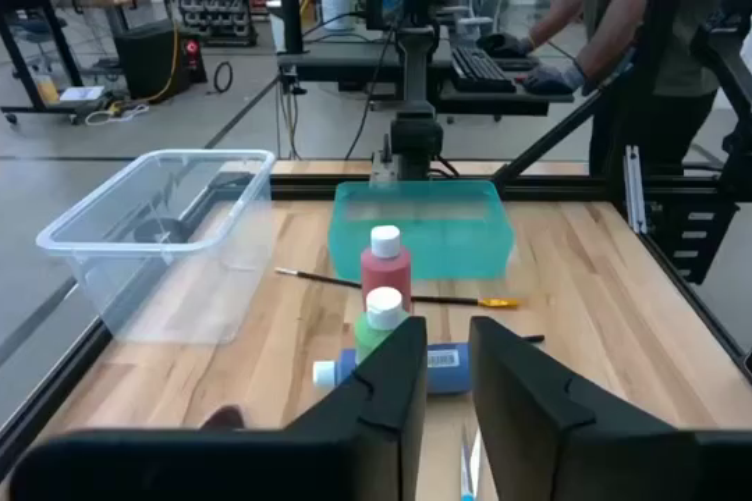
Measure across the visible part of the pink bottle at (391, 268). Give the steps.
Real span ≈ 4.6 cm
Edge pixels: (361, 270), (409, 268)
Apparent span = sqrt((409 - 361)^2 + (270 - 268)^2) = 48 px
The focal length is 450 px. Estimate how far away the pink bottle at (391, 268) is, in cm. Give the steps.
Distance = focal length * real span / apparent span = 450 * 4.6 / 48 = 43.1 cm
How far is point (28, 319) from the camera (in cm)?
180.9
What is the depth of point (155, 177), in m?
0.633
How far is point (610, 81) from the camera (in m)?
0.711
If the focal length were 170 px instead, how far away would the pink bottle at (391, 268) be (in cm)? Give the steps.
Distance = focal length * real span / apparent span = 170 * 4.6 / 48 = 16.3 cm
